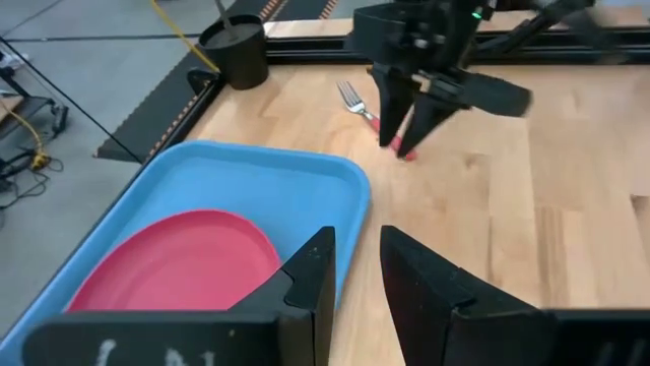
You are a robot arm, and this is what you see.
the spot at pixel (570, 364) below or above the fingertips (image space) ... below
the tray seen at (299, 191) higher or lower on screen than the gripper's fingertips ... higher
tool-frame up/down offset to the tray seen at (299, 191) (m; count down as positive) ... 0.10
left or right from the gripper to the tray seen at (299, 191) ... left
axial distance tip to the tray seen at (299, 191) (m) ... 0.32
